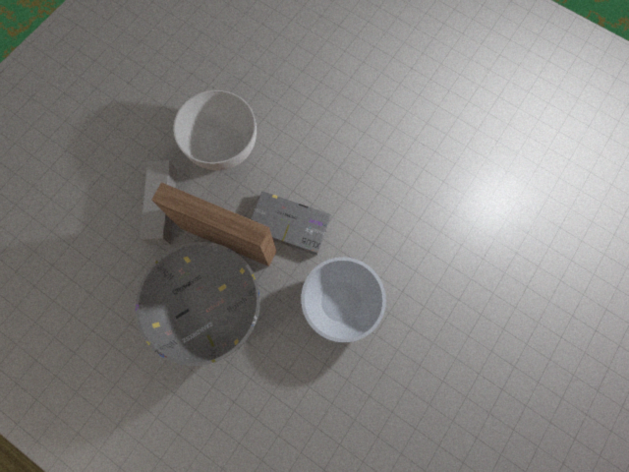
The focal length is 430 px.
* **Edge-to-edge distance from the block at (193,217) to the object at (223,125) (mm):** 63 mm
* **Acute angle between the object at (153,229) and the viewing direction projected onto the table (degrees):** 4°
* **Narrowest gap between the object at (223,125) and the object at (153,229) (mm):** 24 mm
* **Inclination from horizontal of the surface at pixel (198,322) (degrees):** 0°
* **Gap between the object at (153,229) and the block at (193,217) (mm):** 12 mm
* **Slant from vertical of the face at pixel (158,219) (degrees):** 89°
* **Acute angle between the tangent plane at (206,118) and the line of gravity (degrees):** 35°
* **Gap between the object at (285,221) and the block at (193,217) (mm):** 10 mm
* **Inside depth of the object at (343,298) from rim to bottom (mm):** 37 mm
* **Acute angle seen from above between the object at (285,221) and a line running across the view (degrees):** 19°
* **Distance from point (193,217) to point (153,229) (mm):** 119 mm
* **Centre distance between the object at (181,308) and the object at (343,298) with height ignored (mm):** 190 mm
